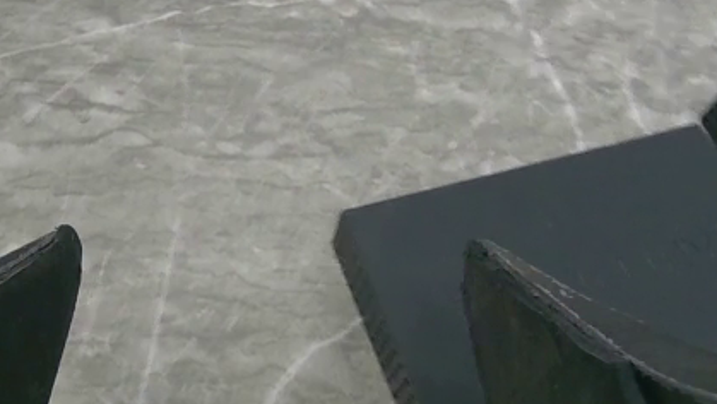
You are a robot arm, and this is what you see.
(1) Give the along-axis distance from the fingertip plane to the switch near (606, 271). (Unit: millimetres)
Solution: 41 mm.
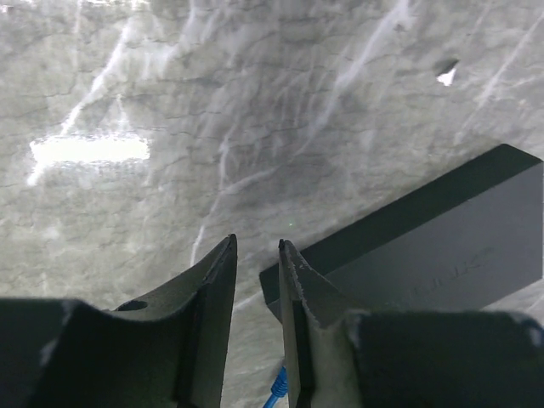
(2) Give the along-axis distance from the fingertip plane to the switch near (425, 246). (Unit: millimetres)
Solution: 16 mm.
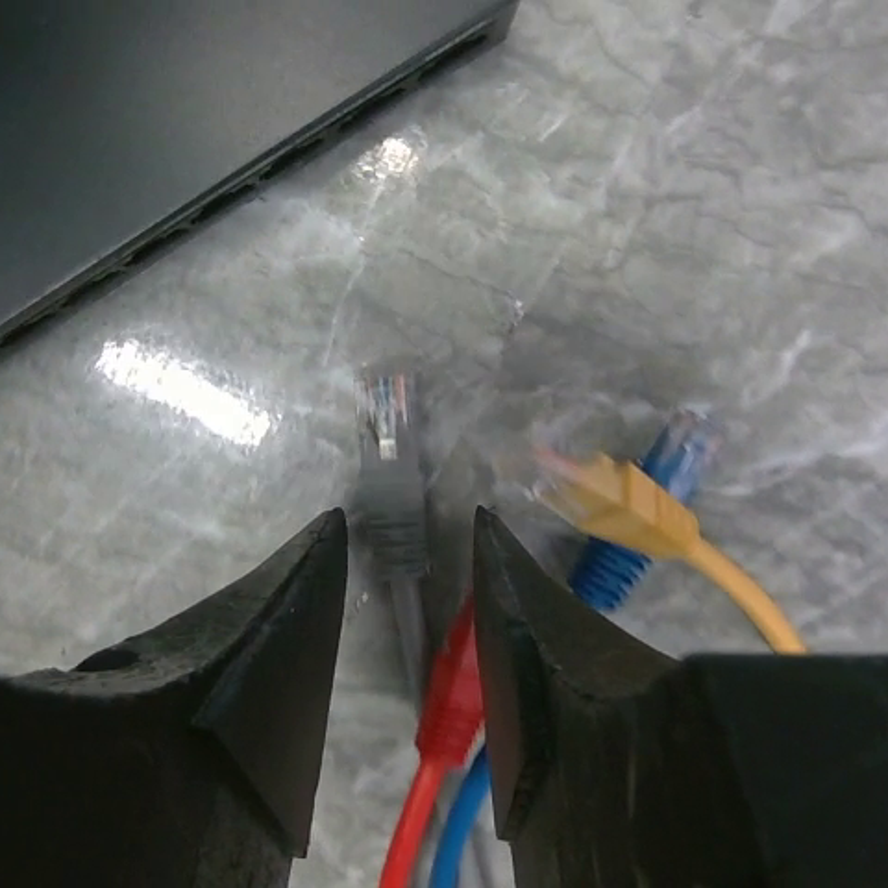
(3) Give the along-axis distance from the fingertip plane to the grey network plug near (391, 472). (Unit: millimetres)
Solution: 8 mm.
